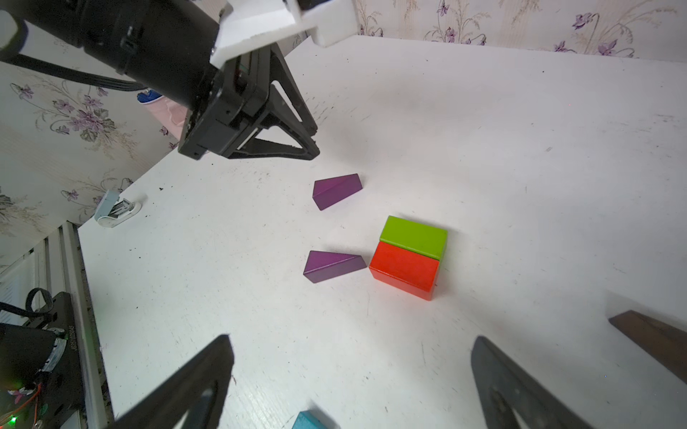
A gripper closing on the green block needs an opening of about 1.1in.
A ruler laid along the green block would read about 2.4in.
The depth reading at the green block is 9.3in.
